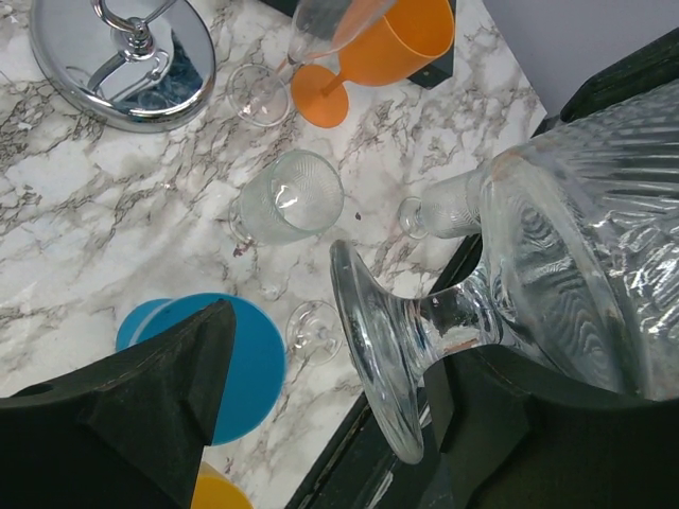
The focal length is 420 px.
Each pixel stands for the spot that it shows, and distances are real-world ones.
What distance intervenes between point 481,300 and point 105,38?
0.390 metres

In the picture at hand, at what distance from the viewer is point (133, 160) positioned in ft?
1.200

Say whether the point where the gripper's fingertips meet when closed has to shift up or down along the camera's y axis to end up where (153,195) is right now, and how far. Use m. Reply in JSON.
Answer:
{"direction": "up", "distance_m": 0.077}

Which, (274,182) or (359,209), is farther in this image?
(359,209)

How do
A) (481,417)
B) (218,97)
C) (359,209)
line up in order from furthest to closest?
(359,209)
(218,97)
(481,417)

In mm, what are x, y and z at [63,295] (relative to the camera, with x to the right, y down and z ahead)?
(-223, 28, 328)

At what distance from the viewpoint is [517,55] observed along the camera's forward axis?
28.43 inches

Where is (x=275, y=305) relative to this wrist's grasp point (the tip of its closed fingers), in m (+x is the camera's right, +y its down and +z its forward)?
(-0.062, 0.028, 0.275)

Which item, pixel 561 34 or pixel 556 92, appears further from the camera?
pixel 556 92

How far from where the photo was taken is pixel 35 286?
1.046ft

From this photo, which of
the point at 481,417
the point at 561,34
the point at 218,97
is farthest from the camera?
the point at 561,34

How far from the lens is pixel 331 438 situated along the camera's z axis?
44.3cm

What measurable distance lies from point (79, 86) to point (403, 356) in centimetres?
36.8

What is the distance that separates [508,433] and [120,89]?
392mm

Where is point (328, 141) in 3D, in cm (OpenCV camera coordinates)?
(-1.7, -13.6, 48.0)

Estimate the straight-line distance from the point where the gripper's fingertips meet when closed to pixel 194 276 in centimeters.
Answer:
26.9

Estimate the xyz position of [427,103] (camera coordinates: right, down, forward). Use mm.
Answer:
(116, -217, 575)

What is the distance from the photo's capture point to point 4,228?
31.3 cm

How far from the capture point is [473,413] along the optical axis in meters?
0.093

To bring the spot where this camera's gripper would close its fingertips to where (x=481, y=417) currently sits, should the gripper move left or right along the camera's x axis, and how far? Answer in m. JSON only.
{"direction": "right", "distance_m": 0.036}

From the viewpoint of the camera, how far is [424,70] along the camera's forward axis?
1.746 ft

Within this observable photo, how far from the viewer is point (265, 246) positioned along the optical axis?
425 mm

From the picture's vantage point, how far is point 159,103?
36.4 centimetres

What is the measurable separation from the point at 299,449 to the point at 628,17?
0.740 metres

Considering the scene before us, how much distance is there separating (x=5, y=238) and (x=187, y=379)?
0.299 meters

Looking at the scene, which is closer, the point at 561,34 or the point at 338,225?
the point at 338,225

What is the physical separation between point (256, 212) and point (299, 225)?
0.041 metres
